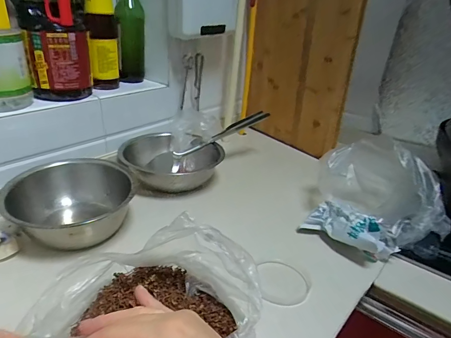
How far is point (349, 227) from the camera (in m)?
0.502
